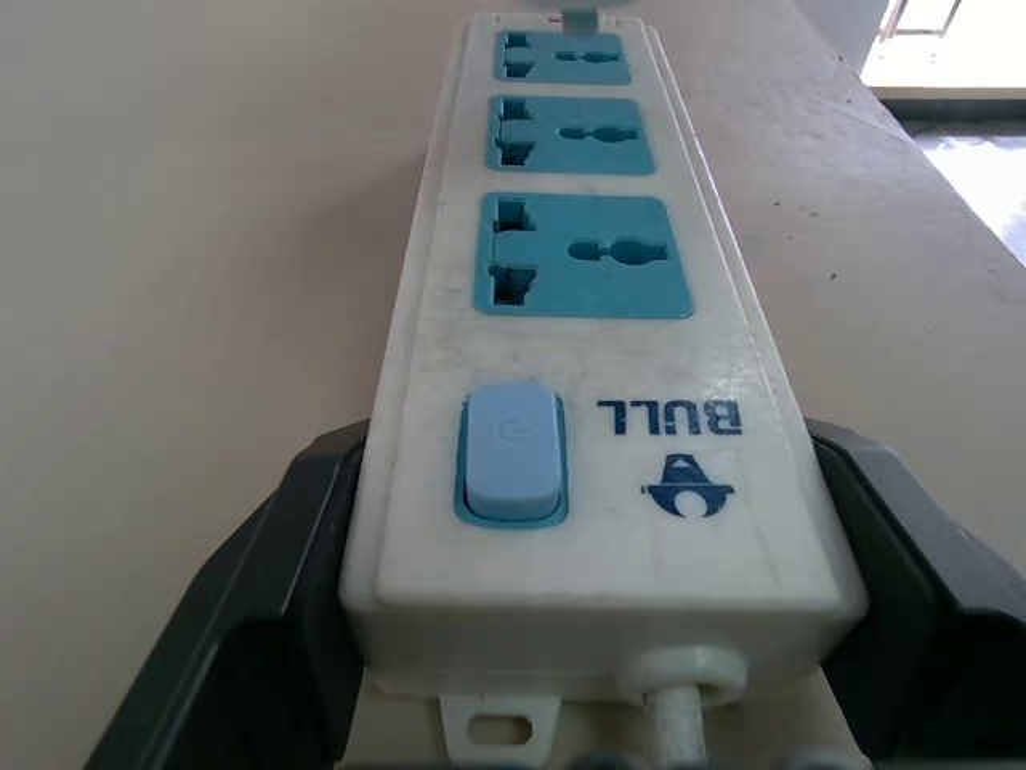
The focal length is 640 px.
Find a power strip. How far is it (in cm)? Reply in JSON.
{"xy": [597, 520], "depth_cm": 7.0}
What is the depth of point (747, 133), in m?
0.20
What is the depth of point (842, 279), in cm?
15.0
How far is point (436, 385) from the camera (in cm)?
8.3
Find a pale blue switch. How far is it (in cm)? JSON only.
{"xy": [515, 453], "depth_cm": 7.3}
